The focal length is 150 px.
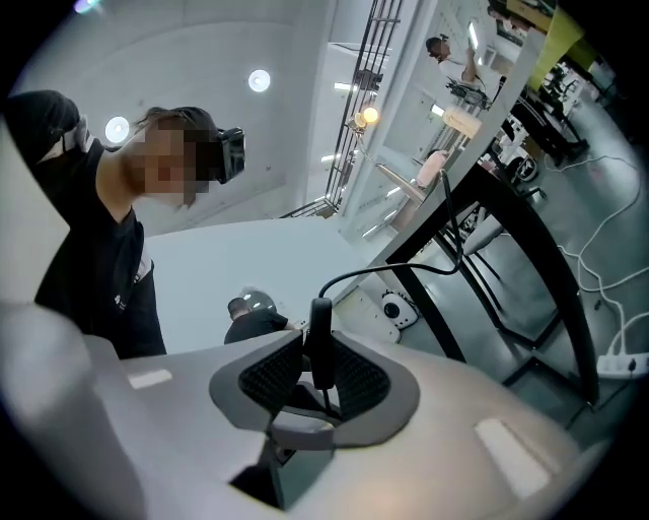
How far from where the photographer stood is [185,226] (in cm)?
456.5

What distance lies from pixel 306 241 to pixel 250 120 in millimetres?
4168

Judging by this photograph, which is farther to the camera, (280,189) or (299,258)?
(280,189)

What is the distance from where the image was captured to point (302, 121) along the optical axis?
146.97 inches

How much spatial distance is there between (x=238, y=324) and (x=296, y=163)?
570.3 centimetres

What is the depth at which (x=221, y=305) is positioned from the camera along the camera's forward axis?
1698 millimetres

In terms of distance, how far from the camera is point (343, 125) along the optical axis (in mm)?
3094

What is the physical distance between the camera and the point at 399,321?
1.493 metres

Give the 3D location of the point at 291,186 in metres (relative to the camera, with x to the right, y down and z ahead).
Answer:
(-1.260, -3.019, 6.226)

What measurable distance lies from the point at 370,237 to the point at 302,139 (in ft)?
16.124

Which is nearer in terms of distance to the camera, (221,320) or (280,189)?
(221,320)

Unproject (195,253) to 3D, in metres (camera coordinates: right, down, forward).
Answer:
(-1.890, -0.048, 1.943)

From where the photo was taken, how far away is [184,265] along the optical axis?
1.809 m

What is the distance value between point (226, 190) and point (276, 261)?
14.815ft

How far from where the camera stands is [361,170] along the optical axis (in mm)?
3327

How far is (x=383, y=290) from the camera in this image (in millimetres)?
1860
